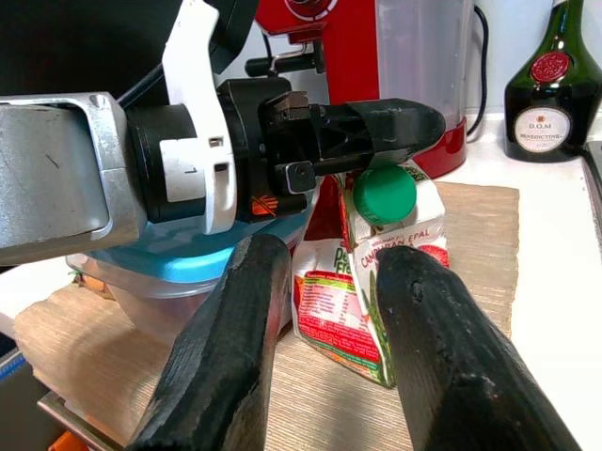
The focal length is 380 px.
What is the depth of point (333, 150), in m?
0.152
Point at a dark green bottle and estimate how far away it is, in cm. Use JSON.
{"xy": [555, 94], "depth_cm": 43.5}
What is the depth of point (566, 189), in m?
0.395
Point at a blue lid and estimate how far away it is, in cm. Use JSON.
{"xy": [172, 253], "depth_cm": 16.9}
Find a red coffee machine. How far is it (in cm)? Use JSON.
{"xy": [400, 49], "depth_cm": 41.0}
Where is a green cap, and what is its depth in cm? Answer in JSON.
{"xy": [383, 190], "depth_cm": 17.4}
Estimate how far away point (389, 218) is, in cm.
17.5
